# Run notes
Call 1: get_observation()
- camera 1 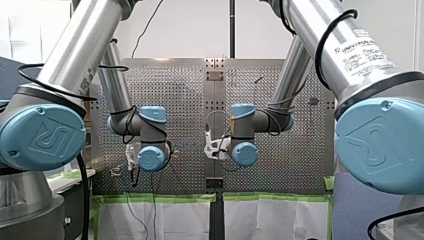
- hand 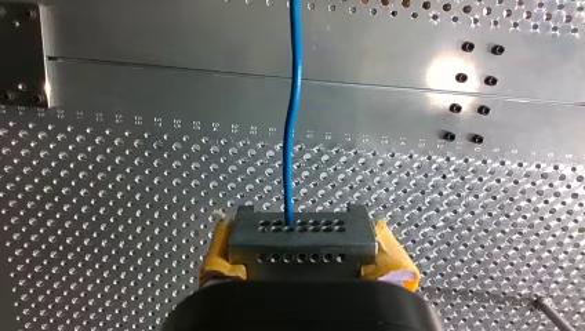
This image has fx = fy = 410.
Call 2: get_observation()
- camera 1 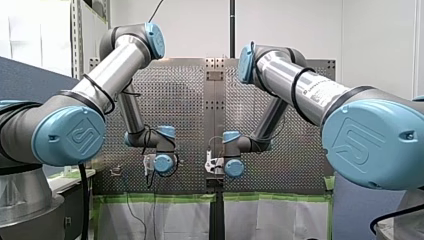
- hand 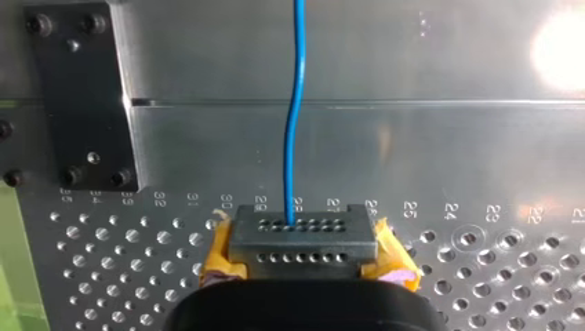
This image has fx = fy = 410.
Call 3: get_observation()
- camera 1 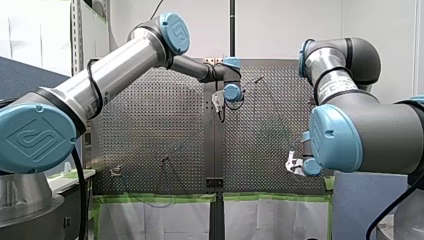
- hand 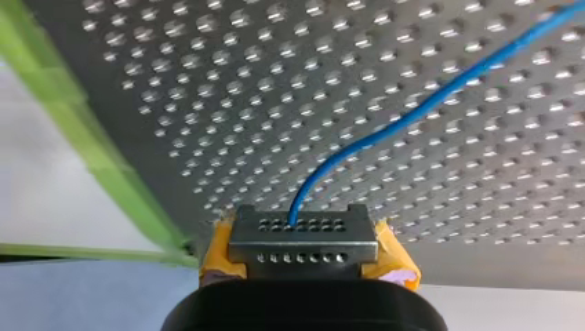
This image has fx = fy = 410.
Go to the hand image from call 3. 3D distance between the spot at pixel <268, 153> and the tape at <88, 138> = 140 mm
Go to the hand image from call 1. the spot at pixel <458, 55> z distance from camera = 415 mm
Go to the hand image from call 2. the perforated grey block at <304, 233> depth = 116 mm
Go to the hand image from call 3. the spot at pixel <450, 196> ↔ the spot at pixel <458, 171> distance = 24 mm
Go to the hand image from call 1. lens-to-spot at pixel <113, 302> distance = 502 mm
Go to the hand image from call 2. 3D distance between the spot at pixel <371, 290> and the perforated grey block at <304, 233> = 36 mm
